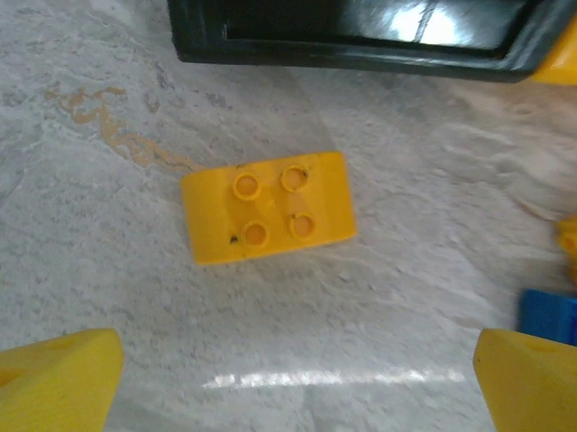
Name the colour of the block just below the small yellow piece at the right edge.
Blue

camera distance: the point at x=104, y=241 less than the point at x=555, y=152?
yes

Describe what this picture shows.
A yellow toy brick with four studs lies on a grey, marbled surface, with a black object above it, parts of other toy pieces at the right and yellow gripper fingers at the bottom.

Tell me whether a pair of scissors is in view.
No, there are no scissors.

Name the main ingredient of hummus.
Chickpeas

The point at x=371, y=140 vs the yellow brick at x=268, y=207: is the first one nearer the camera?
no

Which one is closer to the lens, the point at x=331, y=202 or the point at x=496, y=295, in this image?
point at x=331, y=202

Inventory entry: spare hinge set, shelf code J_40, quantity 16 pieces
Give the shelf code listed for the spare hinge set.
The shelf code for the spare hinge set is J_40.

